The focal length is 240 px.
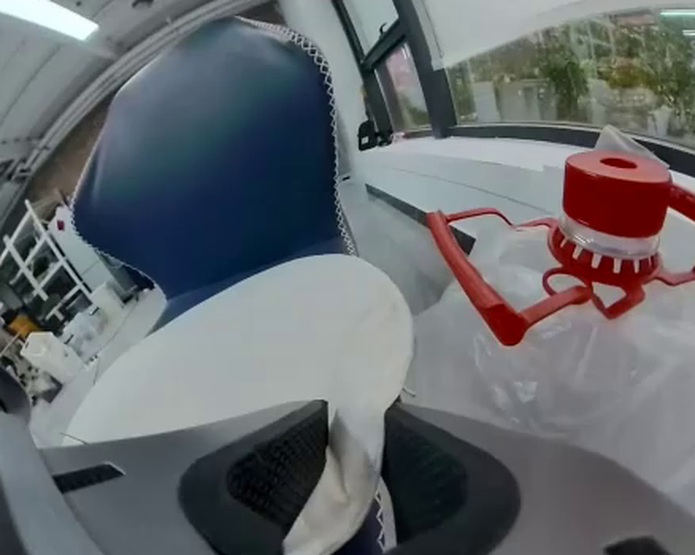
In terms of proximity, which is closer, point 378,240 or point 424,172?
point 424,172

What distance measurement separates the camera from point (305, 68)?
204 mm

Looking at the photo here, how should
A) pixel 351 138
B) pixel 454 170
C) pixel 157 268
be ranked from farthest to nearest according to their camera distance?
pixel 351 138
pixel 454 170
pixel 157 268

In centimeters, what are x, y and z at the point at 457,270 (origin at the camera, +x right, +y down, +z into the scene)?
(5.5, -0.4, 11.3)

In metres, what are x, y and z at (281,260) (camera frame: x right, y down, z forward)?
(-0.099, -0.025, 0.355)

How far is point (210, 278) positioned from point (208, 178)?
0.543ft

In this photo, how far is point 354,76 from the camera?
1.713 meters

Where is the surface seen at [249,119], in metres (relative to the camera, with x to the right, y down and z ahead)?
(-0.116, -0.188, 0.247)

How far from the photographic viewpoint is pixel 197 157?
0.270 meters

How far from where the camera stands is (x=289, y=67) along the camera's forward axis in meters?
0.208

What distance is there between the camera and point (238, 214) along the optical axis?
0.315 meters

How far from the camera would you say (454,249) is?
12.5cm

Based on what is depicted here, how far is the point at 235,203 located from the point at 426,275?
868 millimetres

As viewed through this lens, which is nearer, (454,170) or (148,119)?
(148,119)

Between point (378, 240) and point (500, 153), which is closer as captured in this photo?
point (500, 153)

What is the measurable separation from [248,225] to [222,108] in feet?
0.515

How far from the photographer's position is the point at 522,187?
52.0 centimetres

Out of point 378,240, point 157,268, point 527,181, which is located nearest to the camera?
point 157,268

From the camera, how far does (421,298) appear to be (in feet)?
3.027

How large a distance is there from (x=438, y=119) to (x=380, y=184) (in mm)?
732

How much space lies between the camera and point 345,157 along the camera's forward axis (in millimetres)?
2558

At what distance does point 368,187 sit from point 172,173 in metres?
2.068

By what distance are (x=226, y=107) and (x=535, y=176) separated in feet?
2.075
